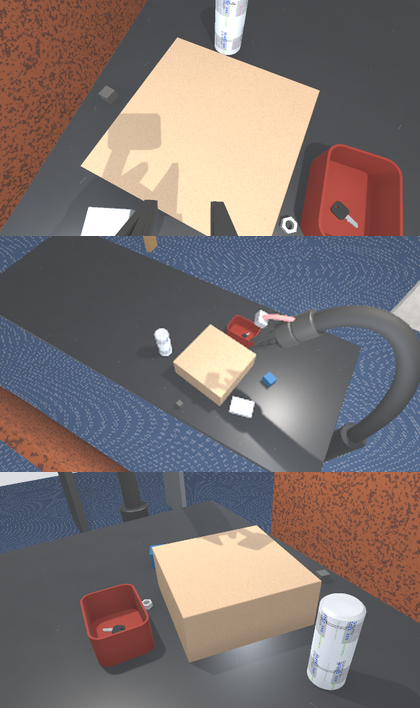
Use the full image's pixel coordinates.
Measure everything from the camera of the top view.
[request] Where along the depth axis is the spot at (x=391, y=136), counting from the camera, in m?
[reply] 0.385 m.
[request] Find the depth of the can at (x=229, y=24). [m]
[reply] 0.393 m.
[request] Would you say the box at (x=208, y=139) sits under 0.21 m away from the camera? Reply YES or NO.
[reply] NO.
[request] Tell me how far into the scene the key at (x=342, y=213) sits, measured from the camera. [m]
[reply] 0.326 m.
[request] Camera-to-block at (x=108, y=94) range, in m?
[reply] 0.398 m.
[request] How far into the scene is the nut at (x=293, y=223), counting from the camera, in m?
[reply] 0.319 m.
